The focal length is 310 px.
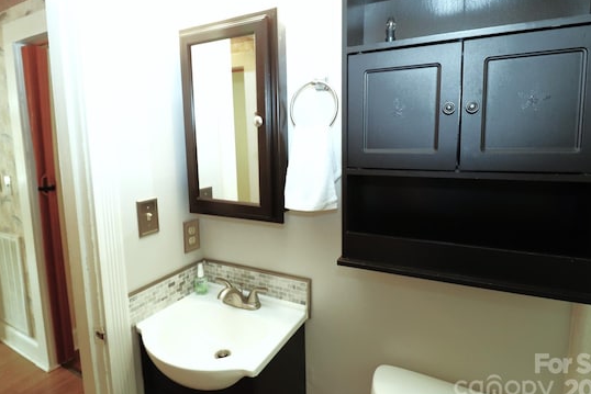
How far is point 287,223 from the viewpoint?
4.13ft

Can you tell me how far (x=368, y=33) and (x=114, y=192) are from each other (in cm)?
101

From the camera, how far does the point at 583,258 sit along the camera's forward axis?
758 mm

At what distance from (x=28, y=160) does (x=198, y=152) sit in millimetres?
1335

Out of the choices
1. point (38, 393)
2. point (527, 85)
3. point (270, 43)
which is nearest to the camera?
point (527, 85)

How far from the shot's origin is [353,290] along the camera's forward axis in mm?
1186

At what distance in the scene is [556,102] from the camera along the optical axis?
28.3 inches

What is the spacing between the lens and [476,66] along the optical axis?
76cm

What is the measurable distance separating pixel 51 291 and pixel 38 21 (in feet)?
5.27

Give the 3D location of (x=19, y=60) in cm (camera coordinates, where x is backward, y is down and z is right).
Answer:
(-177, -79, -159)

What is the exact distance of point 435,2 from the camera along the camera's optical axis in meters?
0.92

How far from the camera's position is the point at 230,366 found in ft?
3.10

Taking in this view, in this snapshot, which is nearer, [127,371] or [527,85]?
[527,85]

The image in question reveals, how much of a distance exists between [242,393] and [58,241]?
1.76m

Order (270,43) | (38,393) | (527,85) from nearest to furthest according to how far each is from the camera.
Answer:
(527,85)
(270,43)
(38,393)

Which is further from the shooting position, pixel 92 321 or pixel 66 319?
pixel 66 319

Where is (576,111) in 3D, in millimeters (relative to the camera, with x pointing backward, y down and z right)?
(-704, -198, 645)

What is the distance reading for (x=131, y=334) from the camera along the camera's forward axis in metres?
1.18

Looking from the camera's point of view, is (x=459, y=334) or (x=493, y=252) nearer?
(x=493, y=252)

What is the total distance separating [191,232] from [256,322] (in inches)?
19.3

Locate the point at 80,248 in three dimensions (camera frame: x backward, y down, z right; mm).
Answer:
(-1080, 175, -737)

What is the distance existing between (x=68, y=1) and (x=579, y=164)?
1470 mm

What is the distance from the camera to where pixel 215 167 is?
4.26 ft
